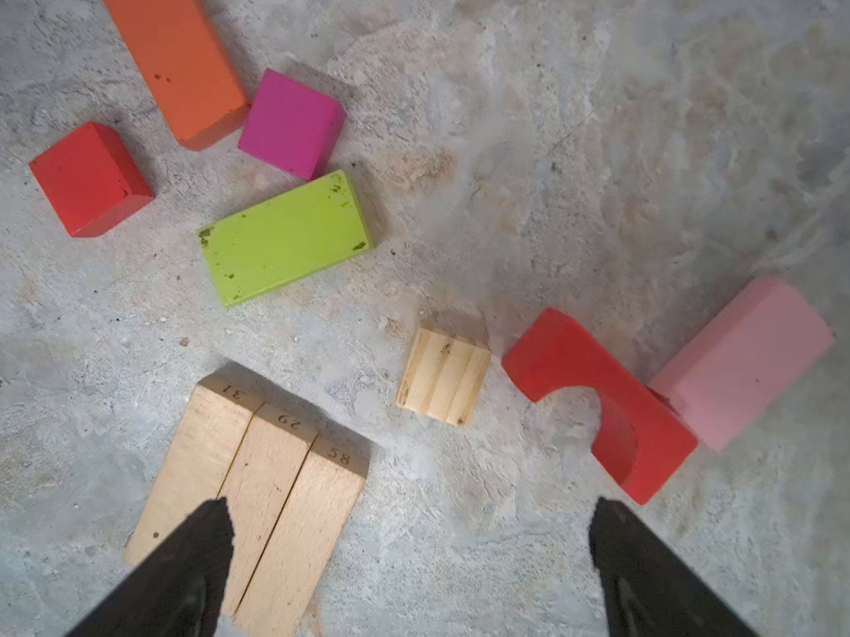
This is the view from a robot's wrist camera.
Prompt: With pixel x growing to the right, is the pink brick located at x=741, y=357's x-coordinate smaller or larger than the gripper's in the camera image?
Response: larger

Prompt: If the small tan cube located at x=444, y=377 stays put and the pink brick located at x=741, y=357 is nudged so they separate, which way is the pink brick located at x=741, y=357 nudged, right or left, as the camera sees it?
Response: right

